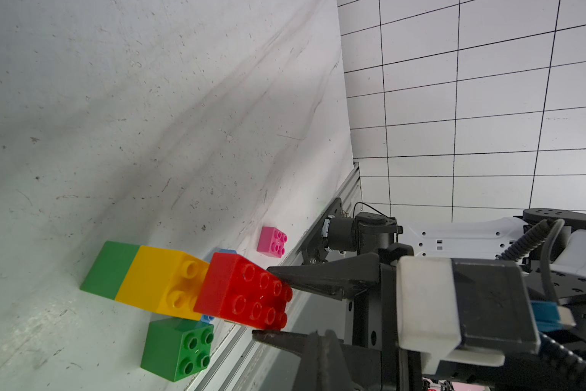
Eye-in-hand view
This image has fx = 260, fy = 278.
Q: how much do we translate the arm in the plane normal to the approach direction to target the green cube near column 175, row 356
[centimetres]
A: 9.9 centimetres to the left and 9.3 centimetres down.
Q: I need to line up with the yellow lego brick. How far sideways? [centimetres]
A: 7.9 centimetres to the left.
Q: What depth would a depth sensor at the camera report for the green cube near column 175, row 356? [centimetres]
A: ~18.7 centimetres.
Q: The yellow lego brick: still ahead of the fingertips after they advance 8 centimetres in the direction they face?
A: No.
